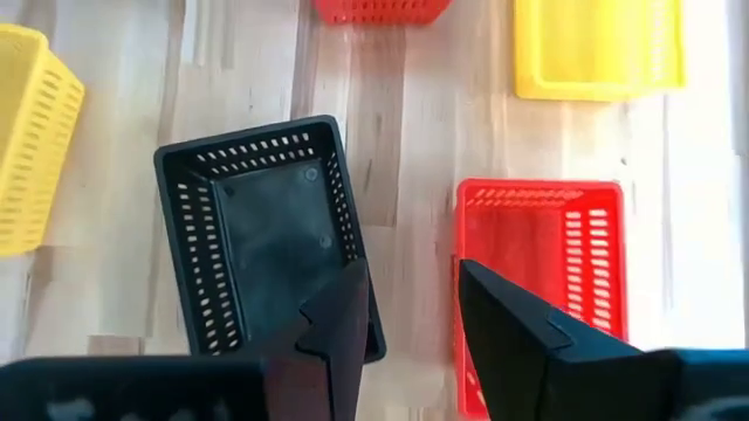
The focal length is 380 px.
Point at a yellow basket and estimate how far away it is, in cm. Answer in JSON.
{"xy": [40, 87], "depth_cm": 23.9}
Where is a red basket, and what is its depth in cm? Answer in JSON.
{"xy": [540, 227], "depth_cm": 30.5}
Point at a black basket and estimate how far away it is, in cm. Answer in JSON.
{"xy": [261, 218], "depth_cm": 28.7}
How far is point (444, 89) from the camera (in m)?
0.310
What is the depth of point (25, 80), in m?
0.232
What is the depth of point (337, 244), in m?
0.291
